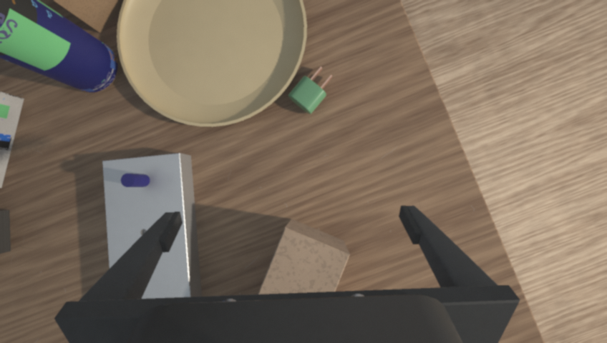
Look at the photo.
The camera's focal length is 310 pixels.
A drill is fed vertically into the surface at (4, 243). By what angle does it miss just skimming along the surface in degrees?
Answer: 9°
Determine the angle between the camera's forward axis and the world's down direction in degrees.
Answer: 4°
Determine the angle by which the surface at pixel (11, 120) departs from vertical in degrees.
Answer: 0°
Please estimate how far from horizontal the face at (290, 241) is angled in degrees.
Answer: 0°
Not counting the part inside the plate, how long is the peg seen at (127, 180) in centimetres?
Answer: 2.4 centimeters
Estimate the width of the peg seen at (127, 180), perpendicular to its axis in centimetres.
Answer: 1.2 centimeters
